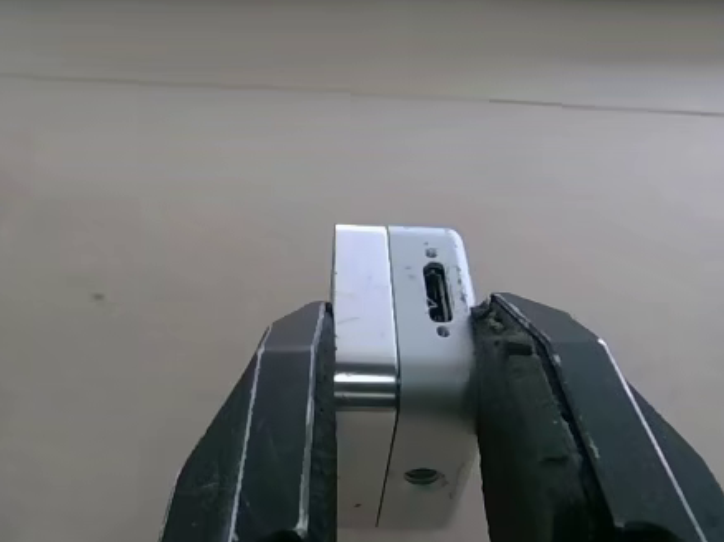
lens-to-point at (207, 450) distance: 0.07 meters.
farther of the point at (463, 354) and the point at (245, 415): The point at (463, 354).
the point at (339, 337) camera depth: 0.09 meters.
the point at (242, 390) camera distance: 0.07 meters.
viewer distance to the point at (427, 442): 0.09 meters.
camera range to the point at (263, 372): 0.07 meters.
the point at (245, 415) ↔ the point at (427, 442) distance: 0.03 meters.
